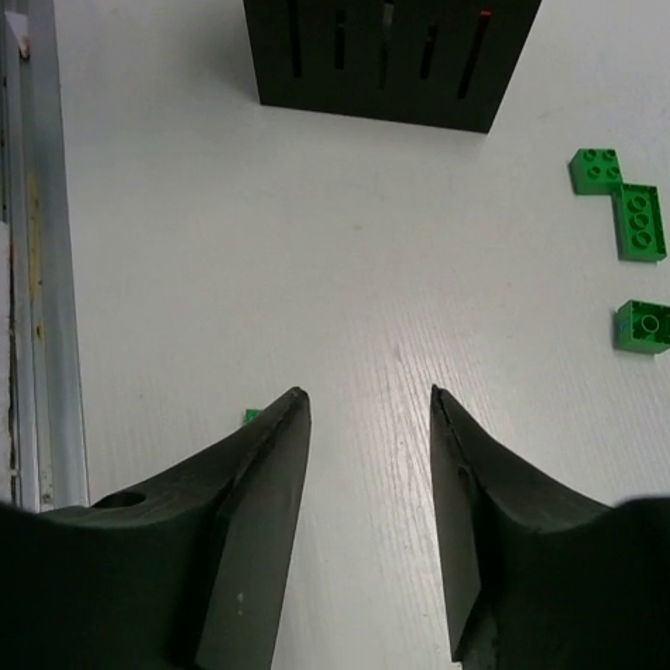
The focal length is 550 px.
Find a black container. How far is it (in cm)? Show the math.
Position in the image: (390, 57)
Edge pixels: (253, 63), (515, 63)
Size in pixels = 515 - 253 = 262 px
Actual size: about 19.0 cm
Distance from the camera = focal length * actual size / size in pixels = 550 * 19.0 / 262 = 39.9 cm
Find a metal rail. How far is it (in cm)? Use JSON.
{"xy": [26, 247], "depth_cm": 39.1}
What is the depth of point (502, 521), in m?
0.06
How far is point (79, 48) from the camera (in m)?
0.45
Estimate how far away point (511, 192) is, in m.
0.44
